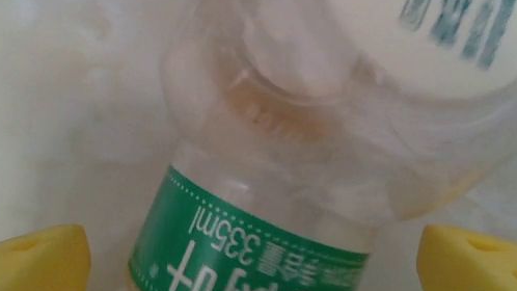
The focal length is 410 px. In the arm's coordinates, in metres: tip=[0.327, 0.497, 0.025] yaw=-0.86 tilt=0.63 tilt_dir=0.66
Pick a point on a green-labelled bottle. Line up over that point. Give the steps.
Green-labelled bottle: pixel (262, 253)
Going straight down, the gripper lands at: (255, 245)
Gap right in the picture ≈ 0.001 m
Gap up in the picture ≈ 0.002 m
Picture right, in the arm's axes = (cos(yaw), sin(yaw)) = (cos(-0.86), sin(-0.86)) = (0.652, -0.758)
Picture up, in the arm's axes = (-sin(yaw), cos(yaw)) = (0.758, 0.652)
Move = gap right * picture right + gap up * picture up = 0.001 * (0.652, -0.758) + 0.002 * (0.758, 0.652) = (0.002, 0.001) m
Goal = tip + move = (0.327, 0.497) + (0.002, 0.001) = (0.329, 0.498) m
Distance to move = sqrt(0.002^2 + 0.001^2) = 0.002 m
Lined up already (within 0.02 m)? 0.002 < 0.02, so yes
